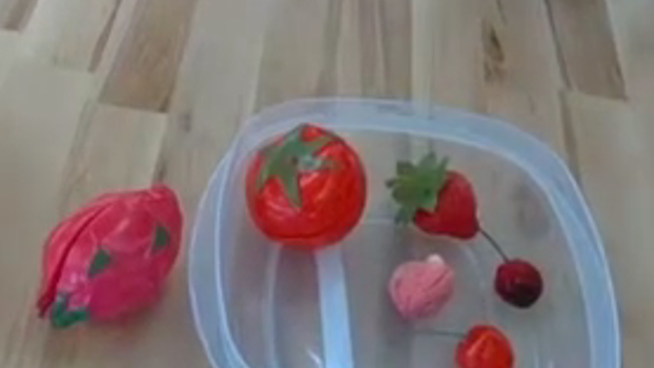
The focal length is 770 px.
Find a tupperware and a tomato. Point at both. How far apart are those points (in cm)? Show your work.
Tupperware: pixel (400, 274), depth ≈ 34.8 cm
Tomato: pixel (303, 185), depth ≈ 30.3 cm
Offset across the image ≈ 5.9 cm
Depth offset = 34.8 - 30.3 = 4.5 cm
Distance = sqrt(offset across the image^2 + depth offset^2) = sqrt(5.9^2 + 4.5^2) = 7.4 cm
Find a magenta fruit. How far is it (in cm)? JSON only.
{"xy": [109, 253], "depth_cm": 30.1}
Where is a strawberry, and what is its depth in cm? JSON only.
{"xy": [440, 199], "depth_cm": 35.0}
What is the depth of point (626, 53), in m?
0.472
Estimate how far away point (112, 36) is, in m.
0.429
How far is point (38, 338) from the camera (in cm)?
32.5
